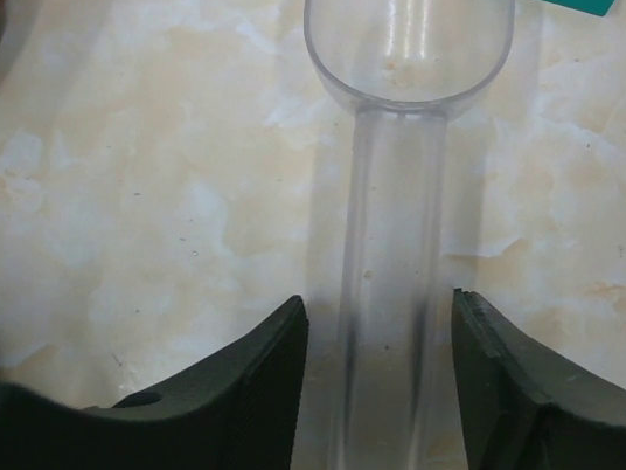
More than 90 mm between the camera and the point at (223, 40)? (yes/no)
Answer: yes
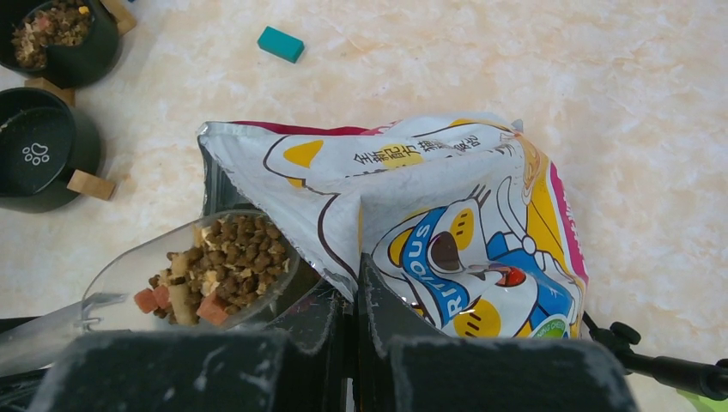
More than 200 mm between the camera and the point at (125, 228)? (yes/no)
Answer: yes
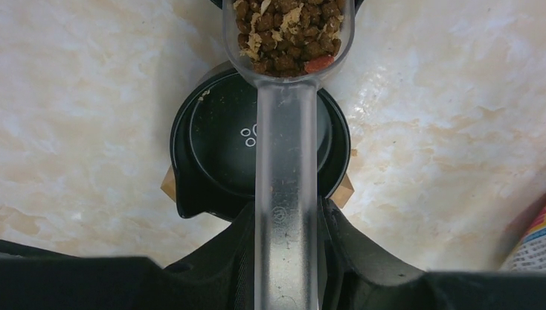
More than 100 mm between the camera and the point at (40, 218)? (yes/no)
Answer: yes
